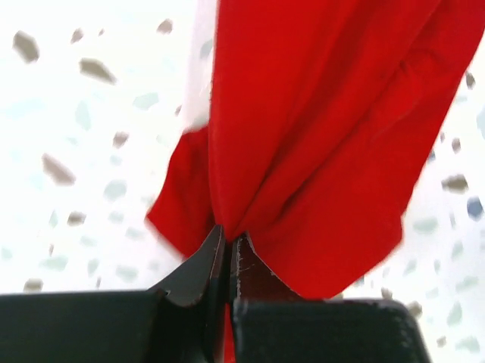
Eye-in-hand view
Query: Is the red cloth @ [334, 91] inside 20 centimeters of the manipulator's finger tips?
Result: yes
